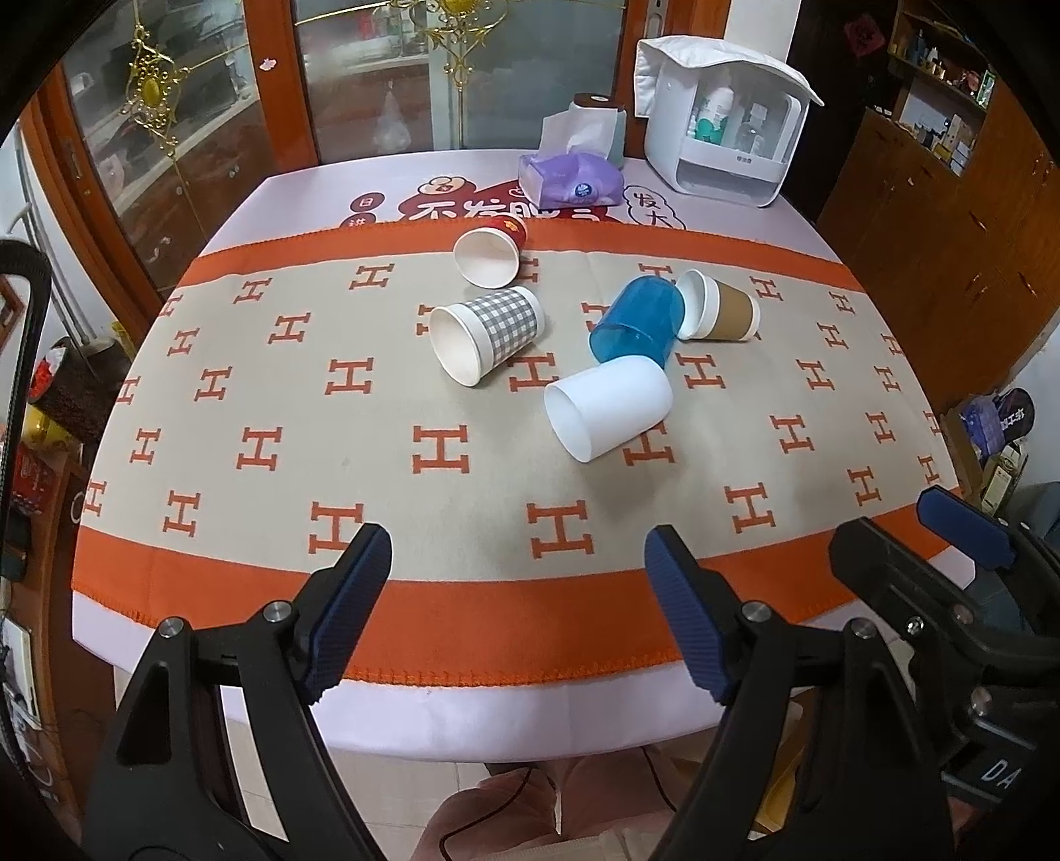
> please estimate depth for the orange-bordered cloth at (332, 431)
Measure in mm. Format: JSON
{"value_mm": 342}
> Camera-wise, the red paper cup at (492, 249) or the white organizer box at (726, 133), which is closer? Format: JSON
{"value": "red paper cup"}
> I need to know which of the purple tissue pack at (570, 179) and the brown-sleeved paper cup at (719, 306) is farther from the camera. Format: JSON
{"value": "purple tissue pack"}
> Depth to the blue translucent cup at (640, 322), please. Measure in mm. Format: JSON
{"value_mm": 342}
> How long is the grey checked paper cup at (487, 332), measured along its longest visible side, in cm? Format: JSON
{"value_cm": 10.9}
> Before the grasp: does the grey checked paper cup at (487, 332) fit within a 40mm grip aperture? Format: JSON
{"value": false}
